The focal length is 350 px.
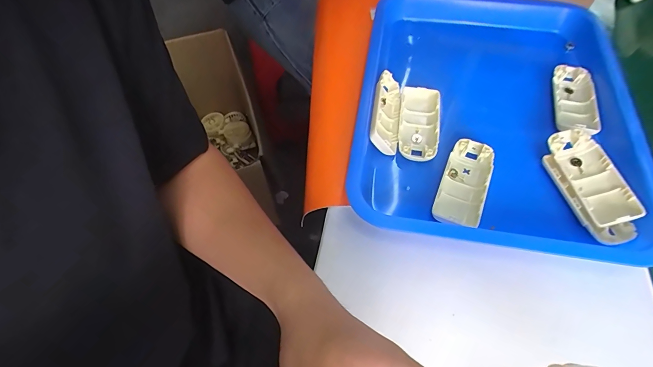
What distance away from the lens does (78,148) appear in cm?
20.2

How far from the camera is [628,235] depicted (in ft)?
1.093

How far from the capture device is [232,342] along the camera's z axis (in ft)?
1.380

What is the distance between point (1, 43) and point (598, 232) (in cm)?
46.1

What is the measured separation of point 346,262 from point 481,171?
0.179 m

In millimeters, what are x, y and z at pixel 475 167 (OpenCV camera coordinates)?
(165, -18, 386)

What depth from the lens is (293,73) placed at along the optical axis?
2.645 feet

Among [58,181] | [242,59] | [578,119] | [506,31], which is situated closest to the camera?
[58,181]

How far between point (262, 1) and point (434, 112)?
56.6 centimetres

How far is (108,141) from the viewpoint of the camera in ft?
0.723

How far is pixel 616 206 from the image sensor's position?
34.8cm

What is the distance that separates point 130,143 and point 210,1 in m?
1.826

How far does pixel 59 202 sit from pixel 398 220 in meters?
0.255

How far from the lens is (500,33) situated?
0.513 meters

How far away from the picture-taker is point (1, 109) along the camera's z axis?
16.7 centimetres

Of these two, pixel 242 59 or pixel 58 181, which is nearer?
pixel 58 181

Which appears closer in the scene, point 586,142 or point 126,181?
point 126,181

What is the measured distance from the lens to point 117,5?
210 millimetres

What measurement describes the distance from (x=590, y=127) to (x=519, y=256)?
0.595 feet

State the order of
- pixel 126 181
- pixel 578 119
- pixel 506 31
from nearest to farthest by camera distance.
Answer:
pixel 126 181, pixel 578 119, pixel 506 31

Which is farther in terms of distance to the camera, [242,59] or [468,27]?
[242,59]

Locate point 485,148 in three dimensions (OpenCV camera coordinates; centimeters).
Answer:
(17.3, -3.8, 38.1)

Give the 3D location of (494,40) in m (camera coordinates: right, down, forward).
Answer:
(0.261, -0.221, 0.540)
